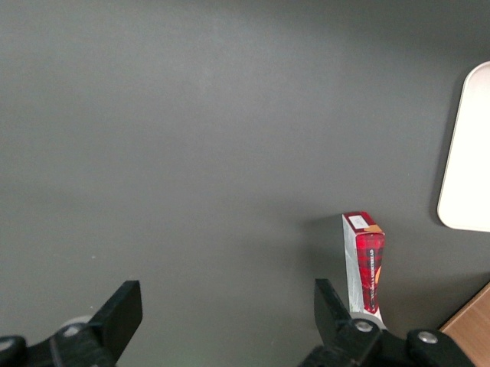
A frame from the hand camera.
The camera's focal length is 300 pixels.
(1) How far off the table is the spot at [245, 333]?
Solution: around 0mm
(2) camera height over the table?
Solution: around 512mm
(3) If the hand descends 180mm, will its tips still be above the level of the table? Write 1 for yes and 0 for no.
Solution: 1
